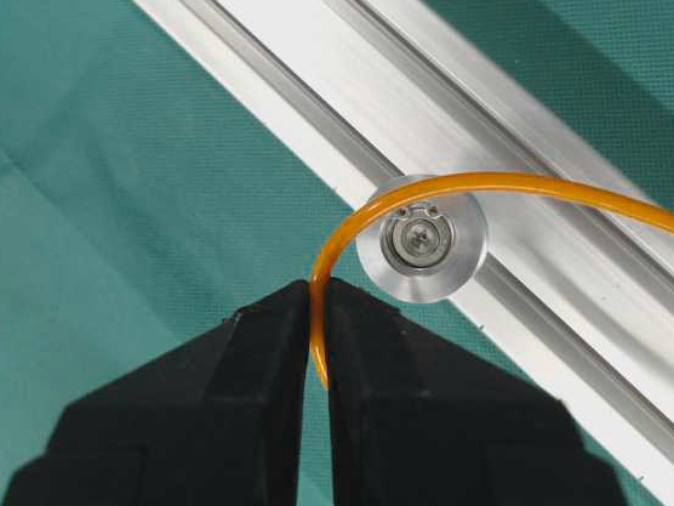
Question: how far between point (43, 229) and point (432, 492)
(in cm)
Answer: 26.2 centimetres

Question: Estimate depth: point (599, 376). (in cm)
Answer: 21.7 centimetres

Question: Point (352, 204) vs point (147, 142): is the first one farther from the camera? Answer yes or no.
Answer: no

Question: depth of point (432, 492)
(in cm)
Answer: 7.0 centimetres

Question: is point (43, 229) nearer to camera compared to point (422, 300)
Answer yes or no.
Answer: no

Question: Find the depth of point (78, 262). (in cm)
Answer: 29.7 centimetres

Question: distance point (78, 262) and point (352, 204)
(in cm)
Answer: 12.2 centimetres

